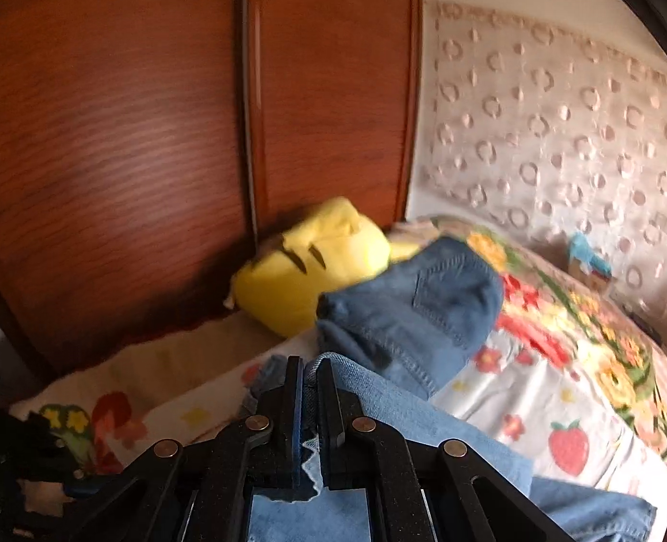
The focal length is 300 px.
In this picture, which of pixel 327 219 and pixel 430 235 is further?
pixel 430 235

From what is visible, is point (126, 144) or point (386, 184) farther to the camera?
point (386, 184)

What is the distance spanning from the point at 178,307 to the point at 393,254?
2.010 ft

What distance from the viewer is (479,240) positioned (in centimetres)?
119.4

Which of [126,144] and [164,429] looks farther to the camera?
[126,144]

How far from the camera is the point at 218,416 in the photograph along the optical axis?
26.3 centimetres

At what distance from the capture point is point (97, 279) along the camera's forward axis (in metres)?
0.537

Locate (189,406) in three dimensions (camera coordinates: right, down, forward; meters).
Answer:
(-0.153, 0.146, 0.267)

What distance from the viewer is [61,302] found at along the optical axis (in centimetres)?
47.5

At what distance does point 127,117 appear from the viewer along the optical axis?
44.2 cm

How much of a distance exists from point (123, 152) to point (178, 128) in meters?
0.136

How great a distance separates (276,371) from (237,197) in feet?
1.968

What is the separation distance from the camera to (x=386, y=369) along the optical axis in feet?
0.891

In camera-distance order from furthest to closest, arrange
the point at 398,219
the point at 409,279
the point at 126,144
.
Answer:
the point at 398,219 > the point at 126,144 > the point at 409,279

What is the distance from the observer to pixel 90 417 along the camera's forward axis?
1.354 ft

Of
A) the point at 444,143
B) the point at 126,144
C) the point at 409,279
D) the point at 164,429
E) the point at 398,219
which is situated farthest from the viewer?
the point at 444,143

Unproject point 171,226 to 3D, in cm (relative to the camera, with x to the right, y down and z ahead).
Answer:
(-39.3, -11.4, 64.2)

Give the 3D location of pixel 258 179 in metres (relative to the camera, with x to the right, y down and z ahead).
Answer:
(-0.189, -0.239, 0.723)

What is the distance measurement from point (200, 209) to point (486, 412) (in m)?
0.726

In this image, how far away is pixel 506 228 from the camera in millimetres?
1802

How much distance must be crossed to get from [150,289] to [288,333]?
398mm

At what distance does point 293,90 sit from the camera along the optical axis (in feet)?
2.188

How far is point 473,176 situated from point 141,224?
200.2 cm
